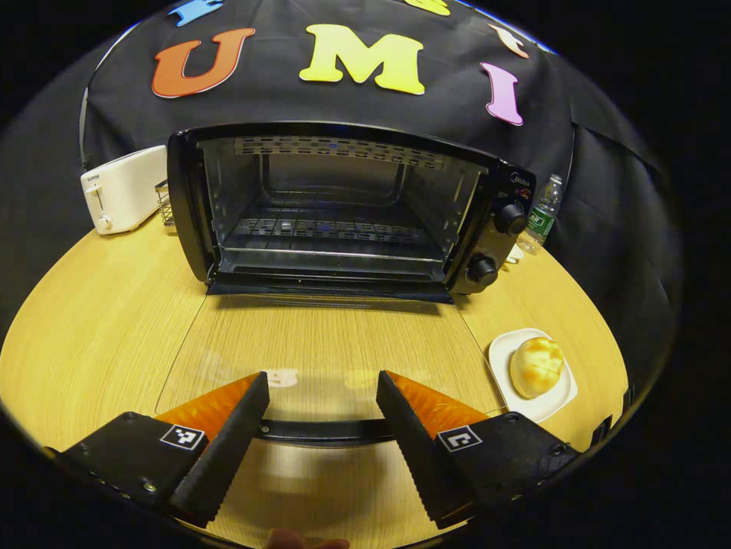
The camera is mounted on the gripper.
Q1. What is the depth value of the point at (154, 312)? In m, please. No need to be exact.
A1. 0.18 meters.

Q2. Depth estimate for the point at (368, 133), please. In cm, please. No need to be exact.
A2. 14 centimeters.

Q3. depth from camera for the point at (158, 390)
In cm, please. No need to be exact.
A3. 12 centimeters.

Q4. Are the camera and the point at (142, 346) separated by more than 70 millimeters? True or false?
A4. True.

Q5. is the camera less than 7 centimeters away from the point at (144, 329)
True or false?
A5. False.

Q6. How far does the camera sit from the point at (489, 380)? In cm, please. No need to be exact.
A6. 19 centimeters.

